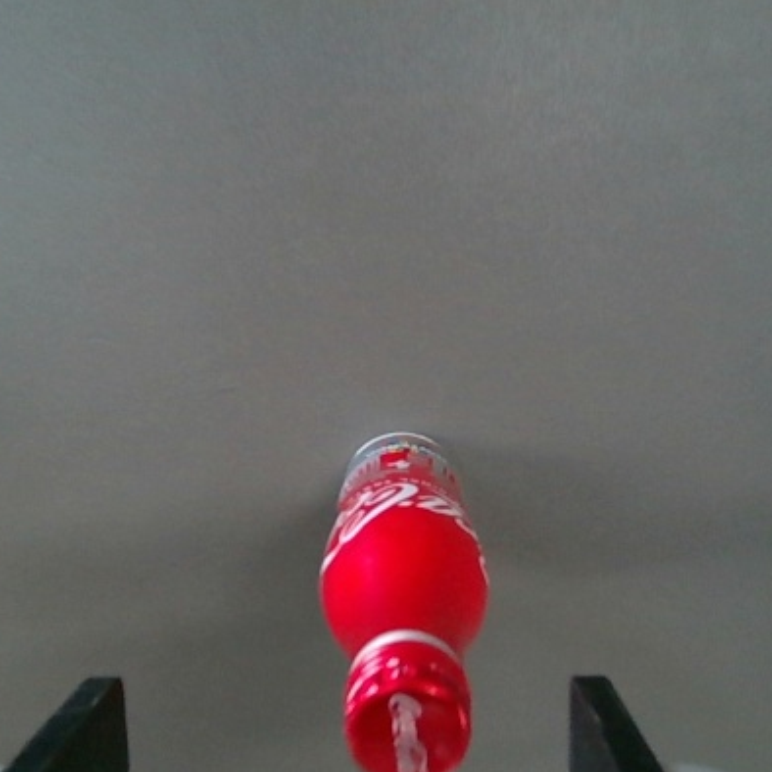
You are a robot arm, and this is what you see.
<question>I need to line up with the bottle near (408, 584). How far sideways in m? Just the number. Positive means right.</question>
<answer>+0.015</answer>
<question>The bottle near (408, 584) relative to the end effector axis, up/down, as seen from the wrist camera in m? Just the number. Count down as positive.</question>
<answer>-0.011</answer>
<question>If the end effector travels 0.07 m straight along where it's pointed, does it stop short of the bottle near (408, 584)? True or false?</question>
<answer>False.</answer>
